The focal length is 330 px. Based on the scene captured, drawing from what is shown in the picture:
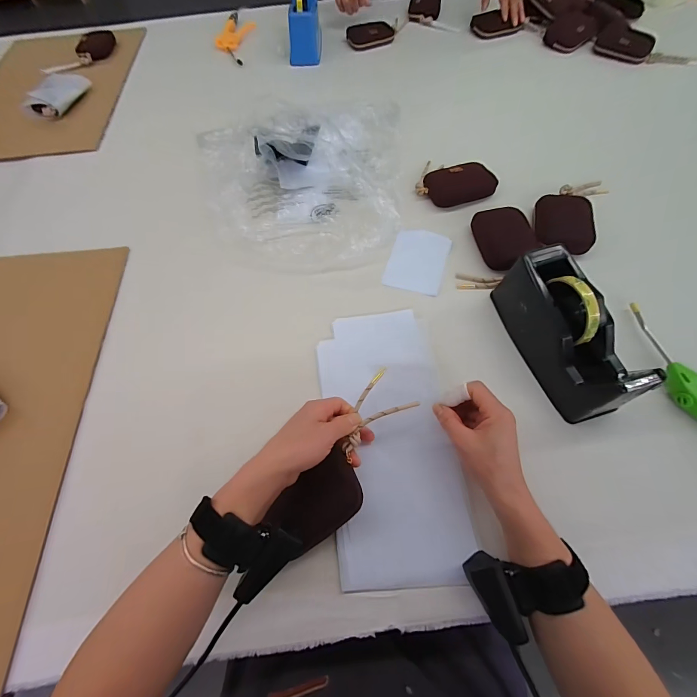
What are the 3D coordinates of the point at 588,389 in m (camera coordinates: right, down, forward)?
(0.265, 0.045, 0.369)

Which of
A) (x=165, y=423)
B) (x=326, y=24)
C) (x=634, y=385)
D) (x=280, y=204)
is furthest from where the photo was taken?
(x=326, y=24)

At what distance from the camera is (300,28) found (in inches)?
29.07

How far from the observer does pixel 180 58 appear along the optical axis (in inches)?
30.54

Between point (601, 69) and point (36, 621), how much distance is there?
1.30 m

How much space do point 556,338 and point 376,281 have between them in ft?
0.84

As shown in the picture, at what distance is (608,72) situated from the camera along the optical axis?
71.4cm

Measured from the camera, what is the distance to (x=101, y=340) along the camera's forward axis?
0.48 metres

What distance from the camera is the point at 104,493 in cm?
38.8

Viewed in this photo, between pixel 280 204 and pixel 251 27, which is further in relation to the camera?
pixel 251 27

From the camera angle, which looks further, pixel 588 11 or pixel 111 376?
pixel 588 11

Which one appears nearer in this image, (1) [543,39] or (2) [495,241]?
(2) [495,241]

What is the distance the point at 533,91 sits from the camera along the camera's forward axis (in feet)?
2.47

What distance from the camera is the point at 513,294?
430 millimetres

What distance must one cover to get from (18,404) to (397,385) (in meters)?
0.50

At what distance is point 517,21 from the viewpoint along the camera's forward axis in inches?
30.45

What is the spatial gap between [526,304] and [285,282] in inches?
13.70

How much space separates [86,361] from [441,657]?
24.13 inches

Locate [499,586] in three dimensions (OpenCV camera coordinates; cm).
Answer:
(14.1, 22.2, 30.9)

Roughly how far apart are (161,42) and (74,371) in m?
0.86

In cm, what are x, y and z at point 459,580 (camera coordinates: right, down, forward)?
(11.5, 24.0, 34.2)

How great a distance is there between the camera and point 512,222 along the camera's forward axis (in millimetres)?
519

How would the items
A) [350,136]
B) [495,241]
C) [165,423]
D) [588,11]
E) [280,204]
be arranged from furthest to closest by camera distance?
[588,11] > [350,136] > [280,204] > [495,241] > [165,423]
